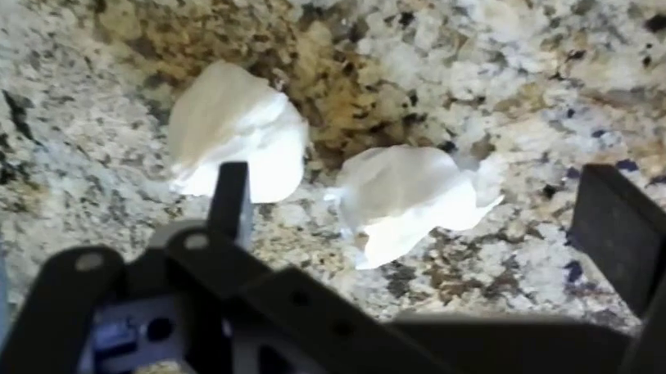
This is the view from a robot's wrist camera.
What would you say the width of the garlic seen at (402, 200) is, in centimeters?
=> Just about 3.5cm.
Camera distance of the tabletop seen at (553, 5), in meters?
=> Maybe 0.214m.
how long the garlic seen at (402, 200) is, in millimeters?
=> I'd guess 71mm.
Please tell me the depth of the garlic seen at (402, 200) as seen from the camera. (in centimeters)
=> It's roughly 22.6cm from the lens.
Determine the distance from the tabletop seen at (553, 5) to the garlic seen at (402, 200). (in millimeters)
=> It comes to 89mm.
